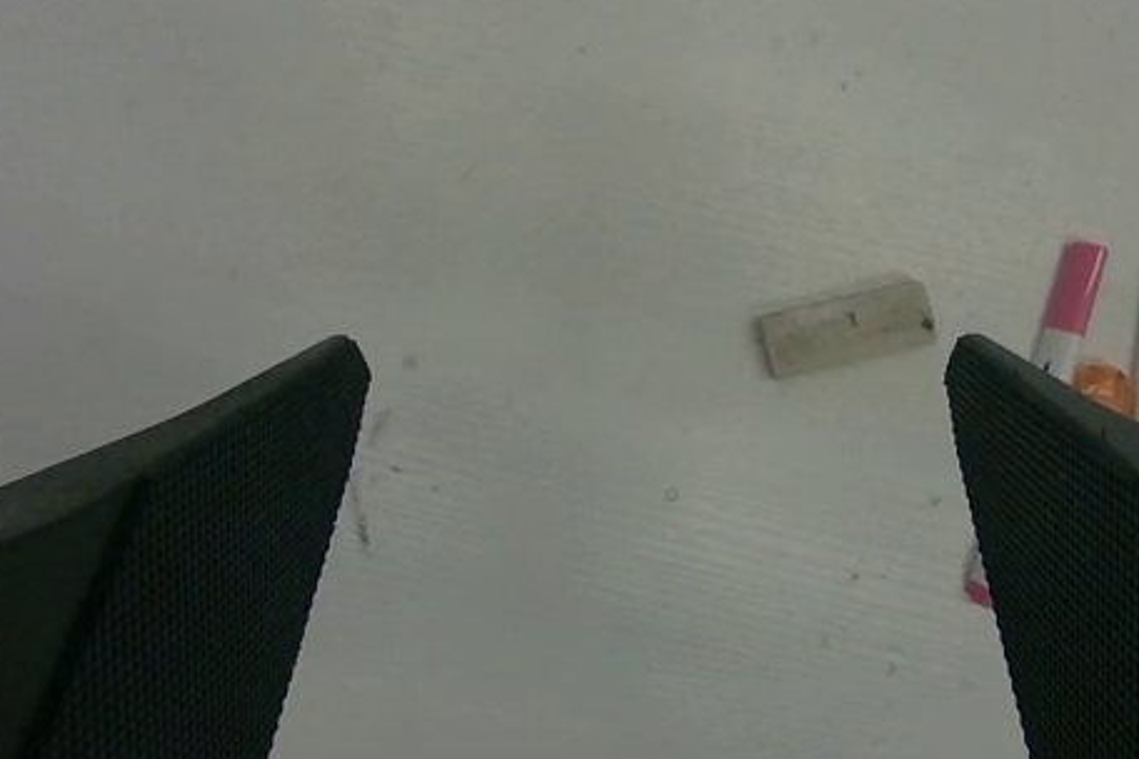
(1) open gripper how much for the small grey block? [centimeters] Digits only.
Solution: 2.0
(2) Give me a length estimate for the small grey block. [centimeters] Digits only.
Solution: 5.4
